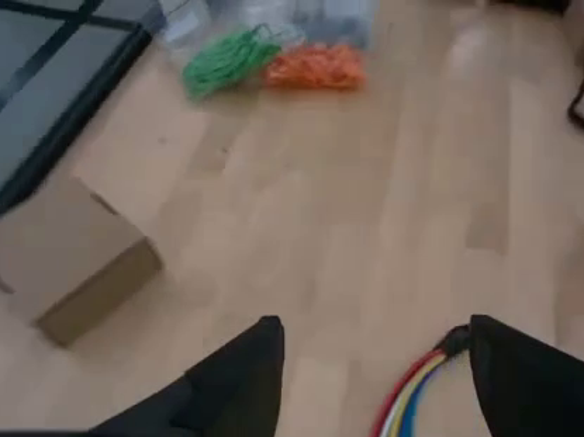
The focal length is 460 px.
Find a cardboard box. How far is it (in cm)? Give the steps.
Position in the image: (61, 252)
Edges: (18, 206), (111, 309)
Size in pixels = √((111 - 18)² + (309 - 206)²) = 139 px
Real size ≈ 11.1 cm
Distance = focal length · real size / size in pixels = 460 · 11.1 / 139 = 36.7 cm
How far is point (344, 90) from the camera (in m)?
0.556
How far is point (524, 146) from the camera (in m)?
0.525
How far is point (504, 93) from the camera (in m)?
0.574
